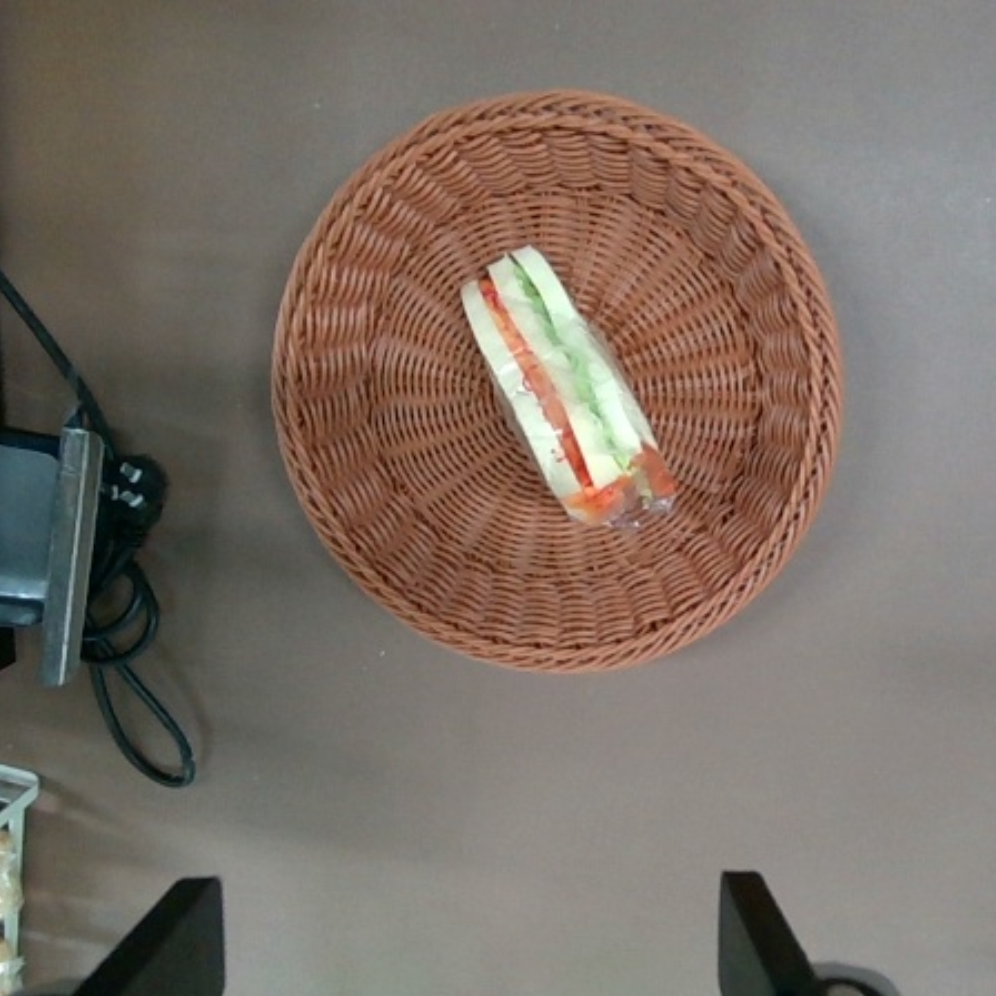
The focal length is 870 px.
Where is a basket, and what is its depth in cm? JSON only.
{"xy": [387, 534], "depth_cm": 49.0}
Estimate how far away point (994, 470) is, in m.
0.480
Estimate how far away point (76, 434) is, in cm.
44.1
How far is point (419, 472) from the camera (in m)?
0.496
